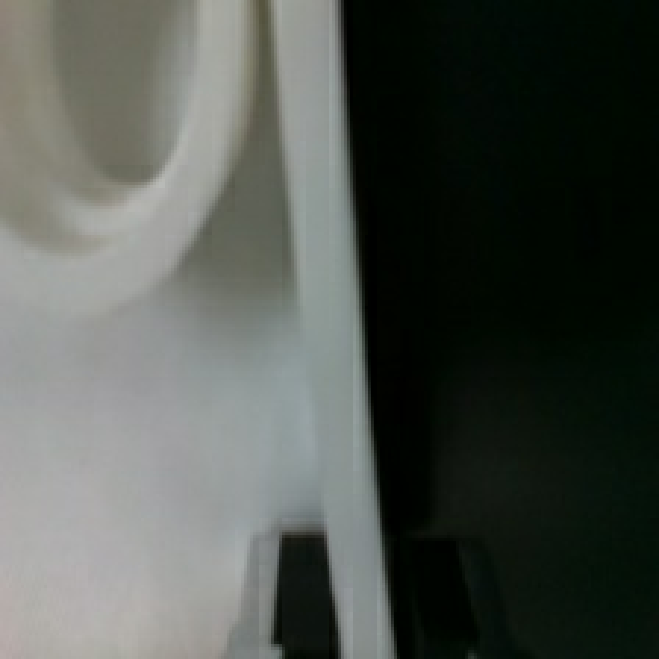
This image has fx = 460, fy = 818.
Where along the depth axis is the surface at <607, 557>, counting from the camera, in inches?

Depth: 4.1 in.

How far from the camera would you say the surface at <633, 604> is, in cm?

Somewhere near 10.7 cm.

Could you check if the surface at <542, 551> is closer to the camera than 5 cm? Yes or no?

No.

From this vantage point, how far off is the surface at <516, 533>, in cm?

That's 10.1 cm.

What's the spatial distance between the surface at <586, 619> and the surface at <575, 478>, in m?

0.021 m or so.

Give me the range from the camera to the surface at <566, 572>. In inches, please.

Roughly 4.1 in.

